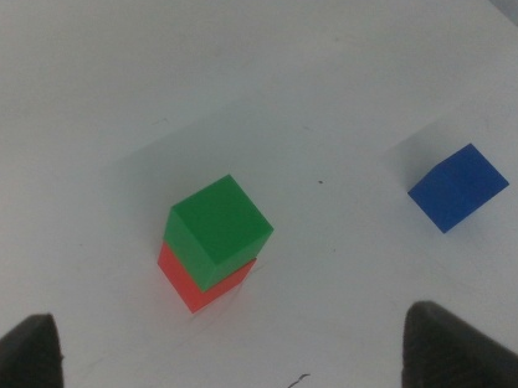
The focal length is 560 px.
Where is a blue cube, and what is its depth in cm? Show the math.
Position in the image: (461, 184)
Opposite edges: (425, 211), (488, 163)
Apparent size = sqrt((488 - 425)^2 + (211 - 163)^2) = 79 px
Physical size: about 6.8 cm
Depth = focal length * physical size / apparent size = 560 * 6.8 / 79 = 48.2 cm
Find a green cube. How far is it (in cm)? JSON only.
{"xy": [219, 229], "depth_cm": 35.5}
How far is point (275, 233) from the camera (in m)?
0.497
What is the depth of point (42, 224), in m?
0.466
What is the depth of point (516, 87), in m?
0.643
